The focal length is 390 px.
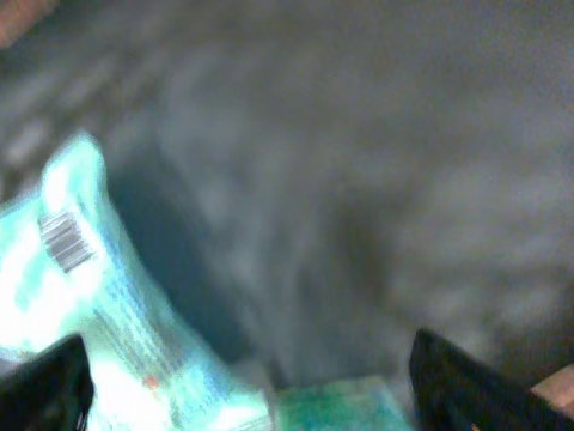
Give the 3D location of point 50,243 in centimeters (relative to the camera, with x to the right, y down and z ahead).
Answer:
(-8.4, 1.0, 13.1)

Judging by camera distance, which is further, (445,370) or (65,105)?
(65,105)

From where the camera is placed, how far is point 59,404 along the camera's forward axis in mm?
77

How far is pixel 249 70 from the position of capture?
15.0 centimetres

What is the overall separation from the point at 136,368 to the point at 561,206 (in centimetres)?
18.3

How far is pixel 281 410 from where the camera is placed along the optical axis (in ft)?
0.580

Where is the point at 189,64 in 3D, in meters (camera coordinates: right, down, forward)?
(-0.038, -0.059, 0.148)

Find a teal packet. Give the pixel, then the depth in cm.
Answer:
(96, 317), 13.4 cm

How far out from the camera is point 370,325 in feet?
0.571

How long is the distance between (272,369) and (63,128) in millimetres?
135

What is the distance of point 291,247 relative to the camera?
0.541ft

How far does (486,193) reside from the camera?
0.550 feet

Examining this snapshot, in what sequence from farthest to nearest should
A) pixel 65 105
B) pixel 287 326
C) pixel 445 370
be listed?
pixel 287 326
pixel 65 105
pixel 445 370

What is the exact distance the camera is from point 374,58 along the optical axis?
15.4 cm

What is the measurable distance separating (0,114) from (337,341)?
0.558ft

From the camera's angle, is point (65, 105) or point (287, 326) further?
point (287, 326)

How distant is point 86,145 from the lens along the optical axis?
150 mm

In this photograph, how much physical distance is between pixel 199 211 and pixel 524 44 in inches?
5.65
